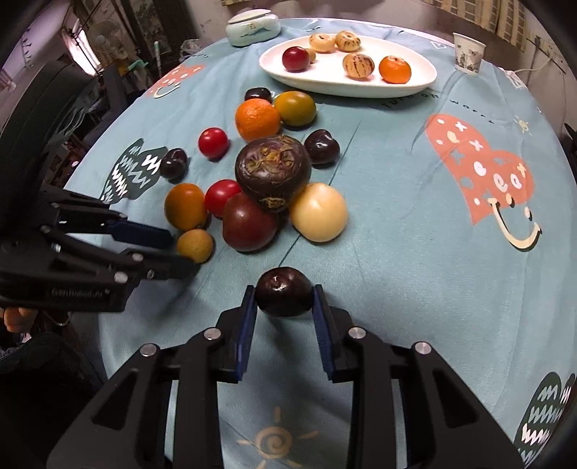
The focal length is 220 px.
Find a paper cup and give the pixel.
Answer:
(468, 53)

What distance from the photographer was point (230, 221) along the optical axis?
0.452ft

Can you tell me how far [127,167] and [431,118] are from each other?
39.0cm

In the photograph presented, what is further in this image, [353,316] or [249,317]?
[353,316]

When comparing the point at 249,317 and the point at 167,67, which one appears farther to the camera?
the point at 167,67

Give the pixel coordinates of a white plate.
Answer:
(414, 83)

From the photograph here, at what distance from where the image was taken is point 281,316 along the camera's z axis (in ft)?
0.369

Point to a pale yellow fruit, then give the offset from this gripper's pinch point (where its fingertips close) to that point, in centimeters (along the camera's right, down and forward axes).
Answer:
(318, 212), offset (1.9, -5.0, 0.2)

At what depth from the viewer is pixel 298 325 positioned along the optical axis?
0.436ft

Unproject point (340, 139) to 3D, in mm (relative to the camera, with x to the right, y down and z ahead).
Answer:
(52, -90, 189)

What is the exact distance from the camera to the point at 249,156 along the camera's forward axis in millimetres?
121

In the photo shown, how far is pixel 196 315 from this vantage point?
0.145 m

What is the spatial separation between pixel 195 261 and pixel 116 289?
0.262ft

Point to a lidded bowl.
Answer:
[252,27]

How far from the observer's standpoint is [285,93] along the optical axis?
7.37 inches

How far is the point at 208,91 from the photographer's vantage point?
284 mm

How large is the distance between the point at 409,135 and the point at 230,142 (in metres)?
0.182

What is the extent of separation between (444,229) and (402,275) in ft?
0.176

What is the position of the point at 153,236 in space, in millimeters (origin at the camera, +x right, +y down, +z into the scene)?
(-109, 1, 160)

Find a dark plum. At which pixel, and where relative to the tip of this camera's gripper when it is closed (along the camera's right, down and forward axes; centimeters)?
[283,291], offset (-0.2, -1.0, -2.5)

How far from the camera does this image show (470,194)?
143mm

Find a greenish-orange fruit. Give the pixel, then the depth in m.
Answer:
(296, 108), 0.184 m

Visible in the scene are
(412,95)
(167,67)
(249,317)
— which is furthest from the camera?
(167,67)
